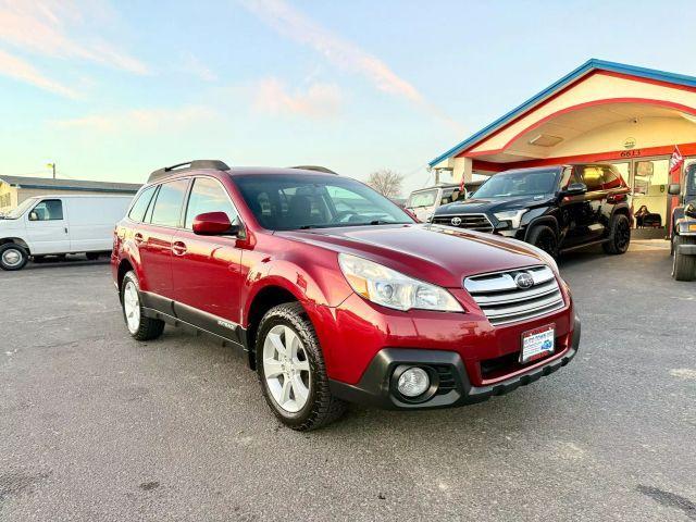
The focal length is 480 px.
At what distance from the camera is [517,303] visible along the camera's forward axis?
106 inches

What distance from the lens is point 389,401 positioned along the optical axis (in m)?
2.42

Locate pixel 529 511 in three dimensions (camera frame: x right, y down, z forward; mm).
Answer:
(797, 1103, 2131)

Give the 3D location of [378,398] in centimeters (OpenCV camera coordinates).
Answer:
(16, 69, 243)

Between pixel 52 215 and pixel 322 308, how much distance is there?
13.6 metres

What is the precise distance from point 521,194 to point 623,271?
229 cm

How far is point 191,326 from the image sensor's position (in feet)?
13.1

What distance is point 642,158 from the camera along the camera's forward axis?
17.4 m

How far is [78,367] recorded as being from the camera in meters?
4.28

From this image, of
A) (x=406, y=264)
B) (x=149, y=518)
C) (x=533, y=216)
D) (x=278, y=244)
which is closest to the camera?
(x=149, y=518)

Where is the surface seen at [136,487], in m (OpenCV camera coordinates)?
(-1.04, 1.12, 2.38)

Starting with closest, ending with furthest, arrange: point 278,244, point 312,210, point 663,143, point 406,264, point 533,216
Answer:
point 406,264 < point 278,244 < point 312,210 < point 533,216 < point 663,143

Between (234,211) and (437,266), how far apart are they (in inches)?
65.6

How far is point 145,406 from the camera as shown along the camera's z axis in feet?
11.1

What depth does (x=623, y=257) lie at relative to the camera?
10.4m

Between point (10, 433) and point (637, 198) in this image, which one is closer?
point (10, 433)

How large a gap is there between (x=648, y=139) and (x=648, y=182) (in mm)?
1542

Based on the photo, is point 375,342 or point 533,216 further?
point 533,216

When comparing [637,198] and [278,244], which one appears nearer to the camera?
[278,244]

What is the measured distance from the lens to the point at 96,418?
319 centimetres

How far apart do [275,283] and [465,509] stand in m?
1.59

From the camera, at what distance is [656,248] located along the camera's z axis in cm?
1202

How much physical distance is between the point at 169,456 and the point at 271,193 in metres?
1.95
